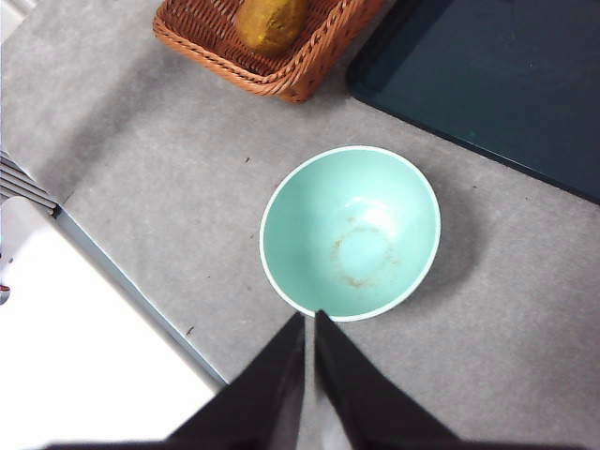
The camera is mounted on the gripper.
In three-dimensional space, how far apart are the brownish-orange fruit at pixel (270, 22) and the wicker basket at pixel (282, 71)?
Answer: 8.0 centimeters.
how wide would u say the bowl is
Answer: 11.8 centimeters.
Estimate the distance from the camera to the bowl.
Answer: 32.8 centimeters.
